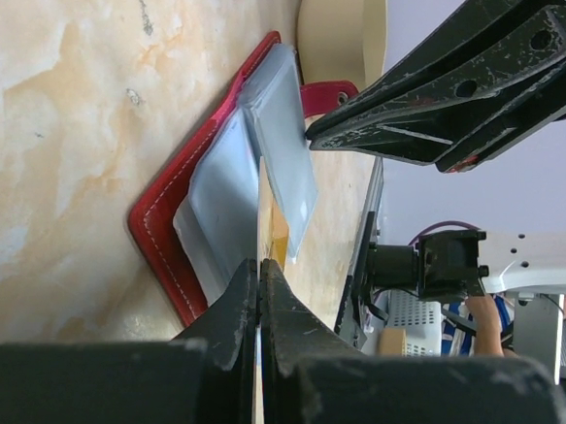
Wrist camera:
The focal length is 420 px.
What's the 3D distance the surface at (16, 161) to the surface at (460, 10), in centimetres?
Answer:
19.8 cm.
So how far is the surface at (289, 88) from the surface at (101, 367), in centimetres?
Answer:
19.2 cm.
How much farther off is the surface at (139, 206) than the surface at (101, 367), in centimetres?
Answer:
8.8 cm.
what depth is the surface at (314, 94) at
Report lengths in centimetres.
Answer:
26.3 cm.
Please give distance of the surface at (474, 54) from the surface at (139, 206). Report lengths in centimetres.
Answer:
16.9 cm.
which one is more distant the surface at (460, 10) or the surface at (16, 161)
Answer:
The surface at (460, 10).
